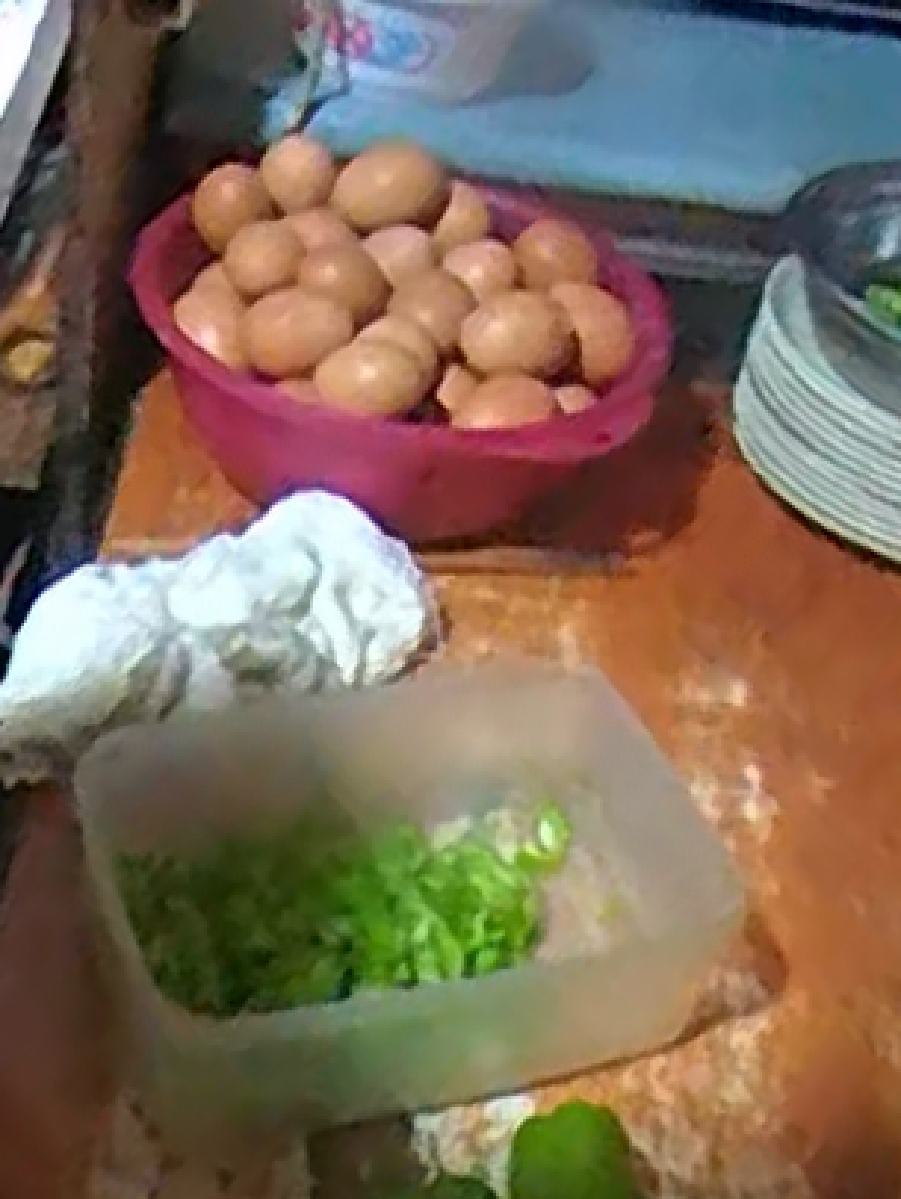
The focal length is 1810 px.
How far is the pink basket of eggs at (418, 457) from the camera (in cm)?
92.2
